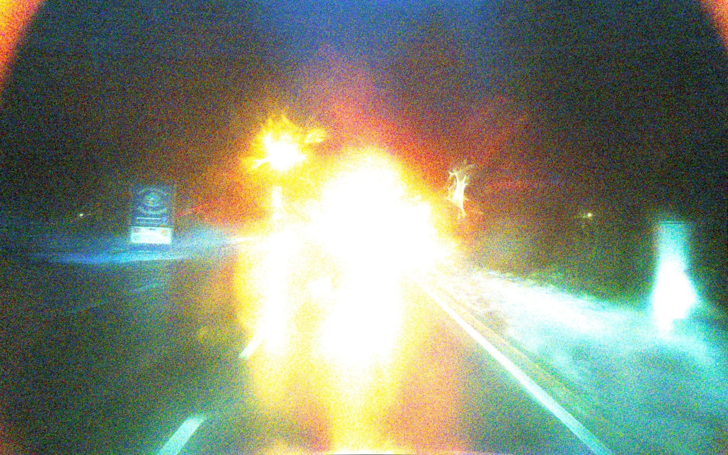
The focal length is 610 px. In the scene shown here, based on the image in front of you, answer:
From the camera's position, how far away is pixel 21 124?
15.1m

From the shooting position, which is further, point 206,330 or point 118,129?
point 118,129

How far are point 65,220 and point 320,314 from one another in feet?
159

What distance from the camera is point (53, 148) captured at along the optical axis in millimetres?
46037

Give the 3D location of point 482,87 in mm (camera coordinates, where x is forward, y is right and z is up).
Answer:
(19641, 3626, 4159)

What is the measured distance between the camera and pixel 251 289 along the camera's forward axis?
13.7 metres

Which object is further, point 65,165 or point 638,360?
point 65,165

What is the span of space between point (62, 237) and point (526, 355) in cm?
4904

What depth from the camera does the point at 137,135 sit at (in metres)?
45.8

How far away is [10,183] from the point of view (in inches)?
2144

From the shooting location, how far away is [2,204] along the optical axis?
4978cm

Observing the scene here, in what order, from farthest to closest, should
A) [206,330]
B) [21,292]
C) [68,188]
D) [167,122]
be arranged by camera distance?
[68,188] → [167,122] → [21,292] → [206,330]

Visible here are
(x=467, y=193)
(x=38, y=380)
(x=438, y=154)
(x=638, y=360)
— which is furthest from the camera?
(x=438, y=154)

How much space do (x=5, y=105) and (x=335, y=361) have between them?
12285 millimetres

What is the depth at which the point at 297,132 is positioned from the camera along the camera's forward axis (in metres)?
44.6

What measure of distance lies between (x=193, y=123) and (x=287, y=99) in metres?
7.42

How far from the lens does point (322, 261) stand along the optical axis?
17.3m

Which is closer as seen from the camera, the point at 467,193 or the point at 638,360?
the point at 638,360

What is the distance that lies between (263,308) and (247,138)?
114ft

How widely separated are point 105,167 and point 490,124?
127ft

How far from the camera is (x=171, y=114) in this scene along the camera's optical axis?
4324 centimetres

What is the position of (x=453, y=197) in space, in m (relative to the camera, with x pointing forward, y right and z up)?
(46.21, 6.28, 1.87)

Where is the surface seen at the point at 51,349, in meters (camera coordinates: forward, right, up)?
(7.28, -3.78, -1.42)
